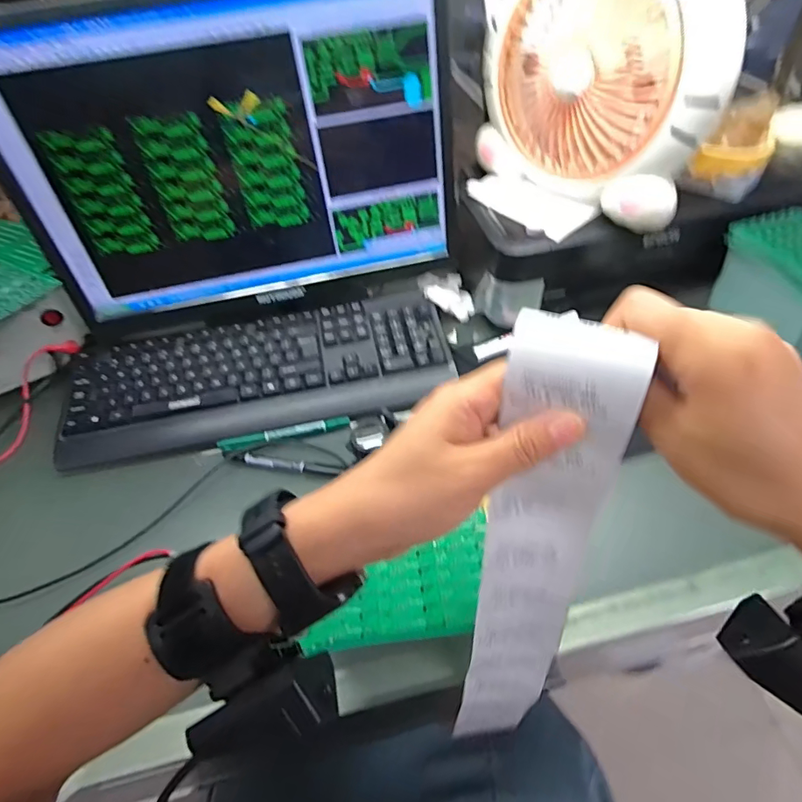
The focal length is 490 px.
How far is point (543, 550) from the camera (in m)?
0.289
